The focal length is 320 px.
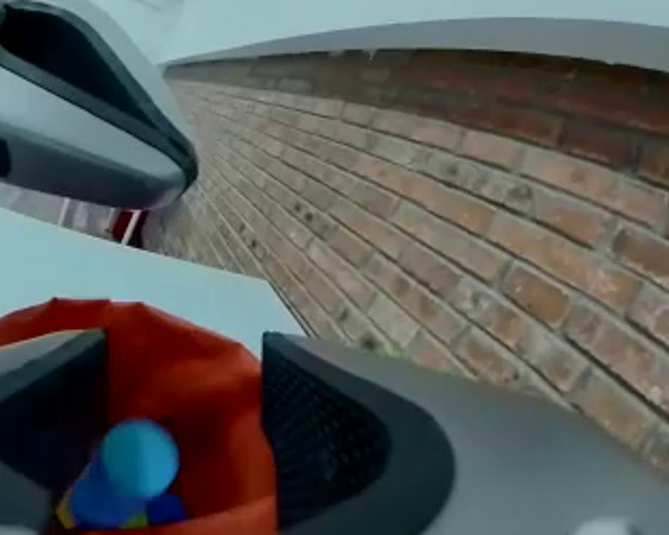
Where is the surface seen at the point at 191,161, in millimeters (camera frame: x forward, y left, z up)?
(94, 45, 34)

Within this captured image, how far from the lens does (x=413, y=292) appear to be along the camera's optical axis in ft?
2.220

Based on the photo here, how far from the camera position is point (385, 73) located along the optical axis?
0.791 m

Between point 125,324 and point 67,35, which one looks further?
point 125,324

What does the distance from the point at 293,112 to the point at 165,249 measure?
114.6 centimetres

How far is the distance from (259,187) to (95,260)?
69.9 centimetres

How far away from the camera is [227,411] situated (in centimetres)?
20.1

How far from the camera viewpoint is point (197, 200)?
1.506 m

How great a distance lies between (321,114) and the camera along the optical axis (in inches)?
37.34

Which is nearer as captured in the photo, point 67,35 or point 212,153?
point 67,35

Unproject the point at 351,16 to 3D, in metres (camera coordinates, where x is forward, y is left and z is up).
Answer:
(0.701, -0.095, 0.609)

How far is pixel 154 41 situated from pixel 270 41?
316.3cm

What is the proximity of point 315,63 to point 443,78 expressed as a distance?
0.538m

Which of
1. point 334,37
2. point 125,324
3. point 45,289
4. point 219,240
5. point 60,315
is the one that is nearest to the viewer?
point 60,315

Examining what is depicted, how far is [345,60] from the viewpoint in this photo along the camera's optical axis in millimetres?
906

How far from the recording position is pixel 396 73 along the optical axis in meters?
0.765

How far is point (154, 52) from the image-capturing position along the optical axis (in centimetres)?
290.1

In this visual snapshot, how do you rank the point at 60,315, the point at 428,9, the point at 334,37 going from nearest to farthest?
1. the point at 60,315
2. the point at 428,9
3. the point at 334,37

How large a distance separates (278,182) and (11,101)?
103.1 centimetres

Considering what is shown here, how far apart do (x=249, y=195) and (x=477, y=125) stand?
814 millimetres

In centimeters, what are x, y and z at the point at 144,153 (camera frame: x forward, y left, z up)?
(7.9, 5.4, 3.2)

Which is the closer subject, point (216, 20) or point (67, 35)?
point (67, 35)

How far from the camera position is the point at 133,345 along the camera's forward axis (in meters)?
0.196
